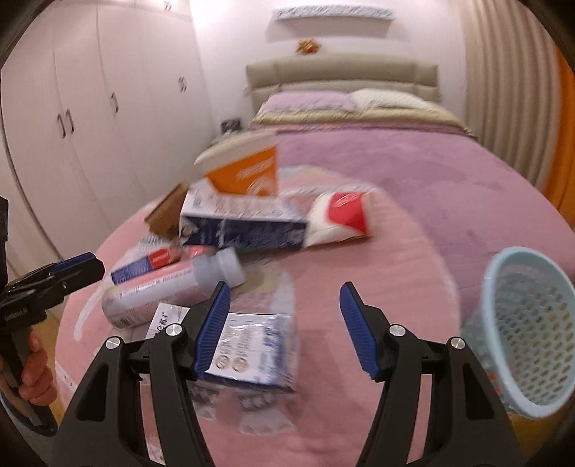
The depth at pixel column 260, row 271 is 24 centimetres.
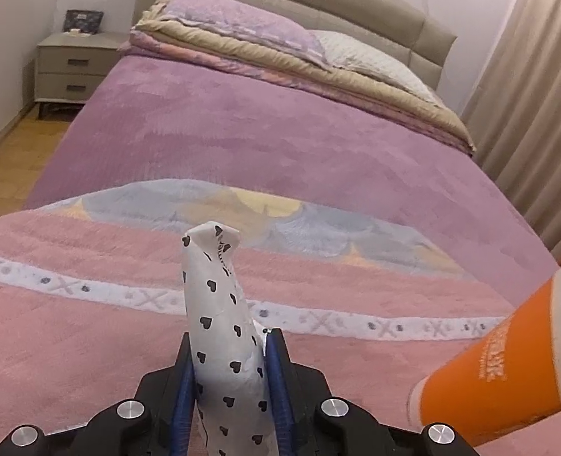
The depth at pixel column 334, row 68 is 137 centimetres.
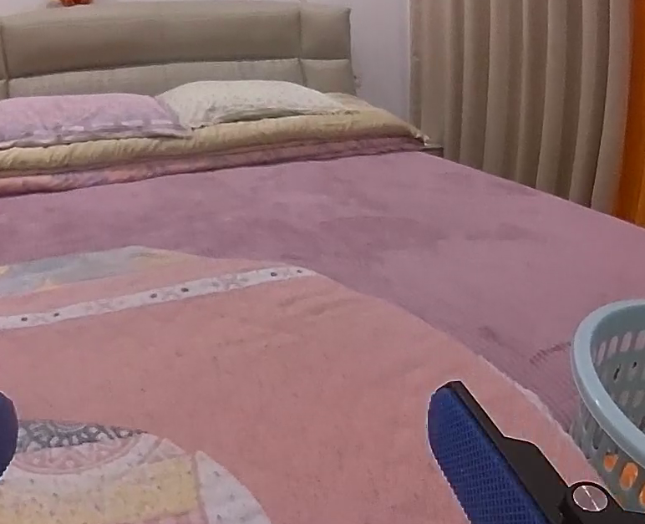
The depth at pixel column 183, row 269 is 38 centimetres.
